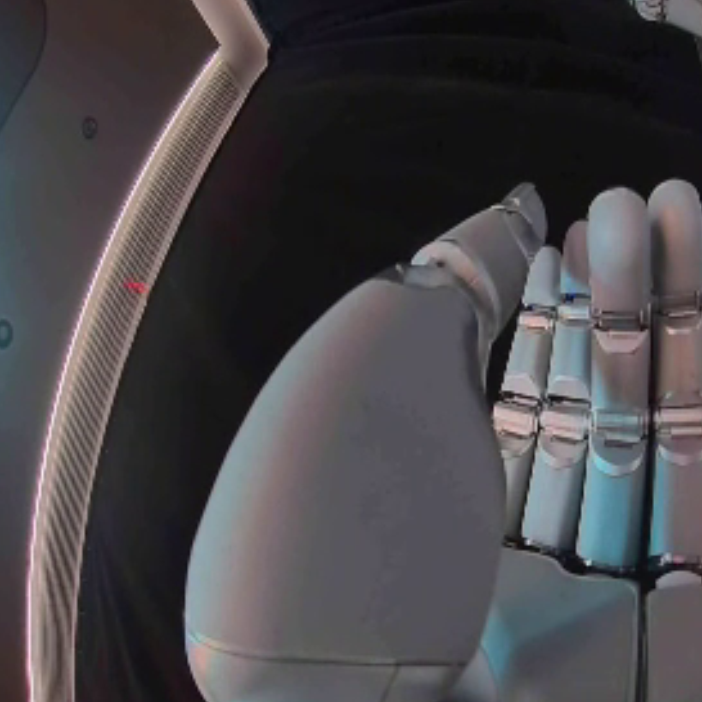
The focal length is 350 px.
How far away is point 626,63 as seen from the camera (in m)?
0.45

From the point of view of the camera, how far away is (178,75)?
4.277 feet

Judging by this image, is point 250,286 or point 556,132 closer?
point 556,132

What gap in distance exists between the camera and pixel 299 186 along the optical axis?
0.91m

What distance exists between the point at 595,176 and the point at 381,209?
41.7 centimetres

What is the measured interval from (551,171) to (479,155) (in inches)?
5.73

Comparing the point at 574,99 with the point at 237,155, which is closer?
the point at 574,99

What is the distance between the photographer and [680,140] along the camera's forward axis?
36.0 centimetres

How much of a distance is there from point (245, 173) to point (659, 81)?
1187 millimetres

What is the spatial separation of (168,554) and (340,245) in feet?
2.72

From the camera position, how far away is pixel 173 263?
1.30 m

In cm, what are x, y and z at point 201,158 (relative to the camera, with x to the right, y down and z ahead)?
(-65.5, -62.3, 136.1)

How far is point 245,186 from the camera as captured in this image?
3.644ft

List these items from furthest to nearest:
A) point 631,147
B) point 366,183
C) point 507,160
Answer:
point 366,183 → point 507,160 → point 631,147

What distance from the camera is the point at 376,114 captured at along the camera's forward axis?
2.652 ft

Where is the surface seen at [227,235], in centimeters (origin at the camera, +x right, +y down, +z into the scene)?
(-40.2, -28.5, 108.7)

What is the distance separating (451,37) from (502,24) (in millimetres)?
139

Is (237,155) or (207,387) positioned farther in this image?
(237,155)

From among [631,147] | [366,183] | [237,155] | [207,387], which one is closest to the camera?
[631,147]

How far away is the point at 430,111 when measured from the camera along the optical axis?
0.70m

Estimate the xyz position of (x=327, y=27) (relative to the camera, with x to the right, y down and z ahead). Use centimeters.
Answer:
(-15.6, -101.6, 118.7)

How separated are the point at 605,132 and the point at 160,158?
4.965 ft

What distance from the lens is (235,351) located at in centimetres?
90.3
